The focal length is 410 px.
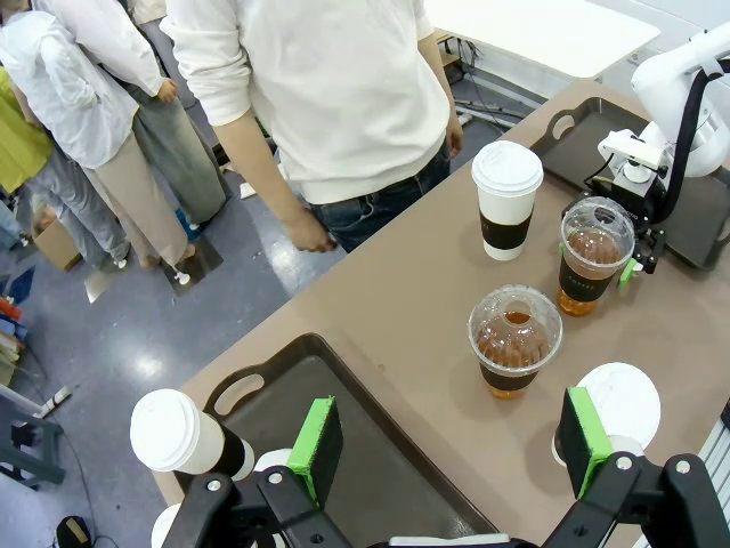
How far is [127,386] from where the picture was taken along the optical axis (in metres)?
1.69

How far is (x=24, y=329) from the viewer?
6.590 ft

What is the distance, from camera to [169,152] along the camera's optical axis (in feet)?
5.67

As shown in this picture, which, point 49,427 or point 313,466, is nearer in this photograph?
point 313,466

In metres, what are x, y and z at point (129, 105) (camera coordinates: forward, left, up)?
(1.380, 0.951, 0.704)

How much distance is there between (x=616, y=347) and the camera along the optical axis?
481mm

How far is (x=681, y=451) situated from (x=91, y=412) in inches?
86.48

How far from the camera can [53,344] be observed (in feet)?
6.47

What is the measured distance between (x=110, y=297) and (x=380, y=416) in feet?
7.01

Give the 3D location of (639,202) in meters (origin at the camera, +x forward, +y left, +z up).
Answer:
(0.448, -0.356, 0.100)

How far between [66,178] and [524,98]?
8.566ft

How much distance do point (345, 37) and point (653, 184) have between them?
472mm

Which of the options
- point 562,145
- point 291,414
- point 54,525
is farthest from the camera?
point 54,525

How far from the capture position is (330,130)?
0.64 m

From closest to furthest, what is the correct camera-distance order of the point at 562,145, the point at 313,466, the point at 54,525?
the point at 313,466 → the point at 562,145 → the point at 54,525

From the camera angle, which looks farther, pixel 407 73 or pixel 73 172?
pixel 73 172

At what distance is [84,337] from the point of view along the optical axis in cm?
193.4

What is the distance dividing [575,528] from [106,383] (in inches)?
85.21

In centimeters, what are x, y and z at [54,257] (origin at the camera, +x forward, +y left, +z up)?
(217.5, 203.9, 14.9)

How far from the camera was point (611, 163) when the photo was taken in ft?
1.55

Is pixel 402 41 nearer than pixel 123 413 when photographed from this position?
Yes

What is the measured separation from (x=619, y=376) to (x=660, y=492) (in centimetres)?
27.8

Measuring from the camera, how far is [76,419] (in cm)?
164.0
